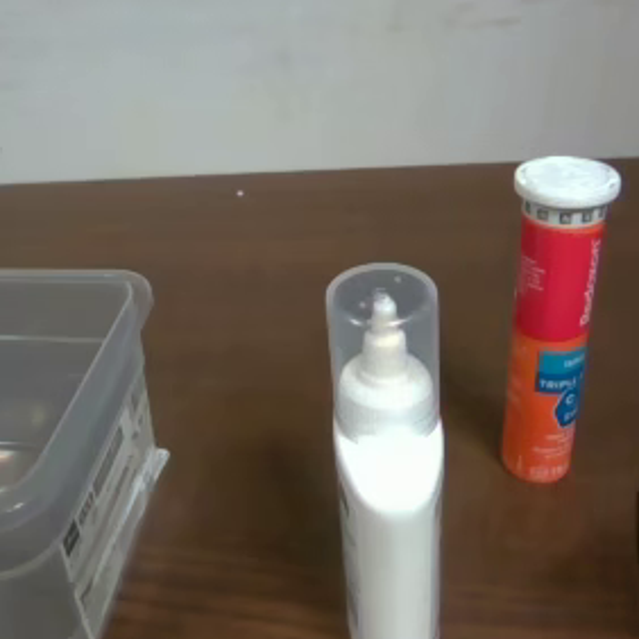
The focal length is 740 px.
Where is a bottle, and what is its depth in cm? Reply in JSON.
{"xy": [379, 293], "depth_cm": 20.5}
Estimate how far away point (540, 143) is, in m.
0.600
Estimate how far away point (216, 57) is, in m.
0.609
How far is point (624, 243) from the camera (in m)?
0.473
